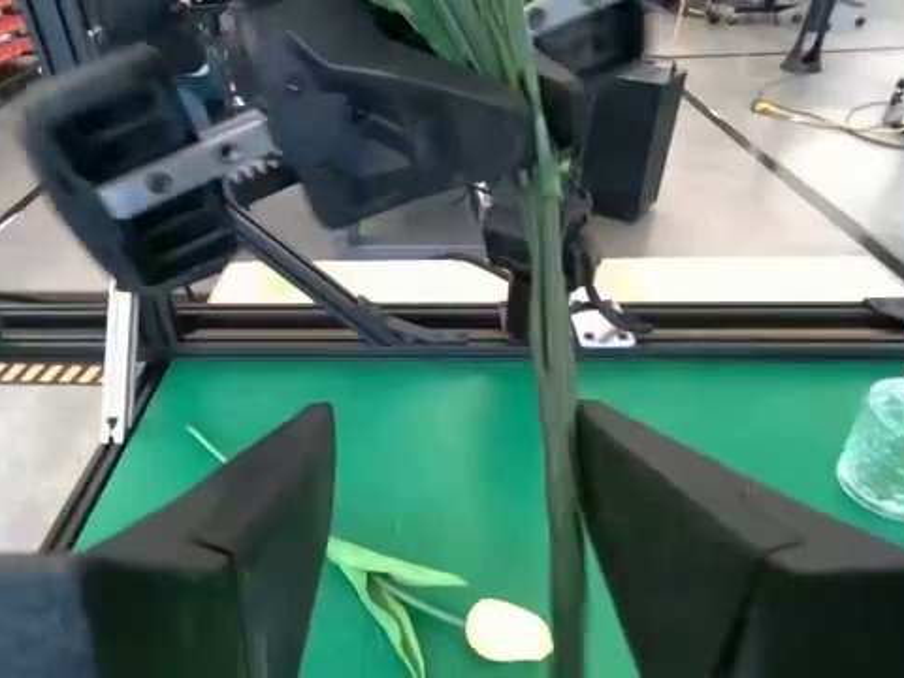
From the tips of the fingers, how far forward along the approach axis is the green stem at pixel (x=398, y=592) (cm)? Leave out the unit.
21.1

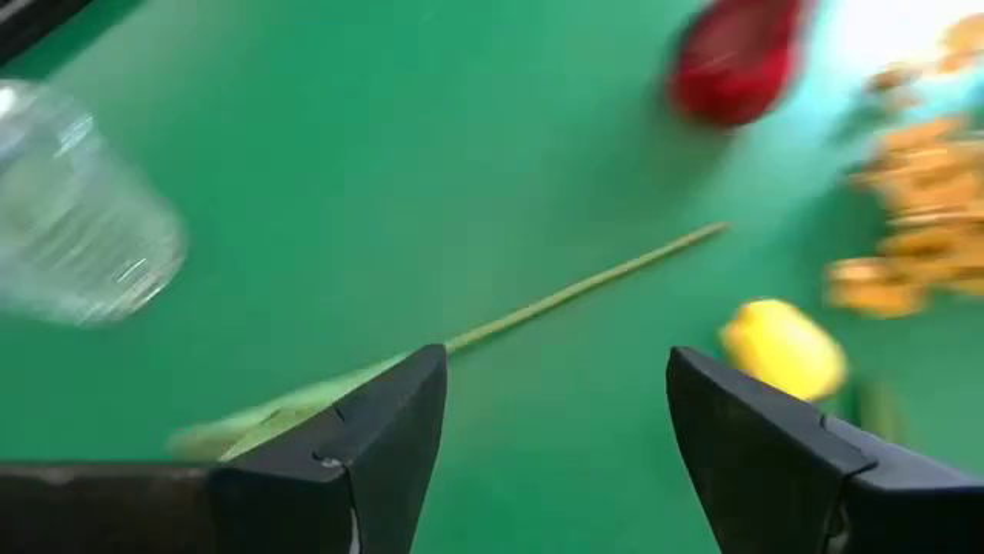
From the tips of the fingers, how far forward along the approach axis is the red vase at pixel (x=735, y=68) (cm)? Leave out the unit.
18.2

